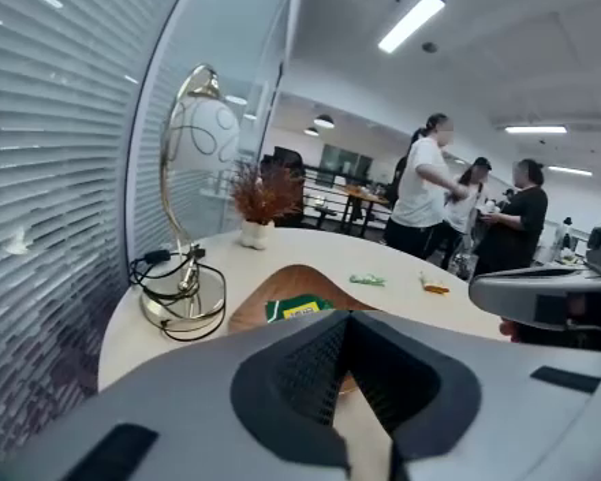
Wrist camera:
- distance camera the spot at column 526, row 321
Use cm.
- Looks like 8.0 cm.
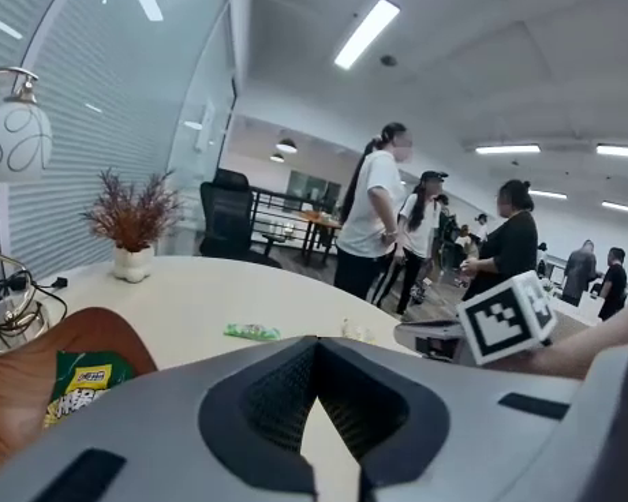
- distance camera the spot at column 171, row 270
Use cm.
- Looks like 52.9 cm.
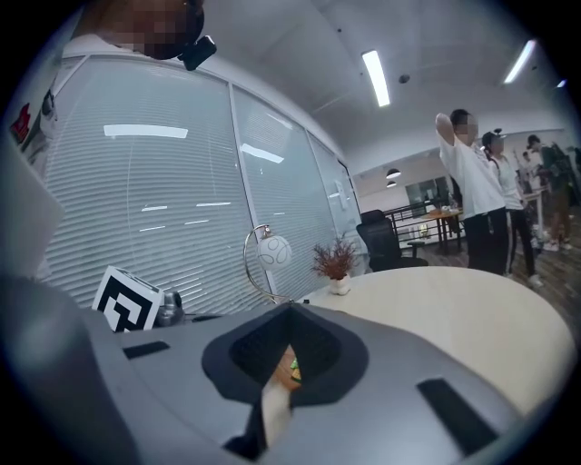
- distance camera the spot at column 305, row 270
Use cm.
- Looks like 97.4 cm.
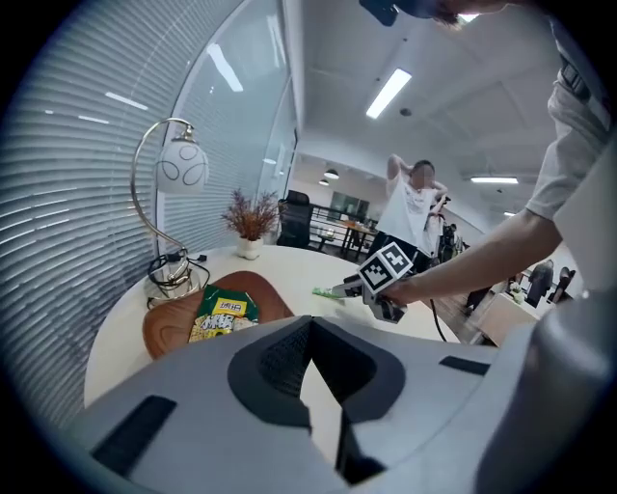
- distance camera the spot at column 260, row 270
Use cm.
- Looks like 50.0 cm.
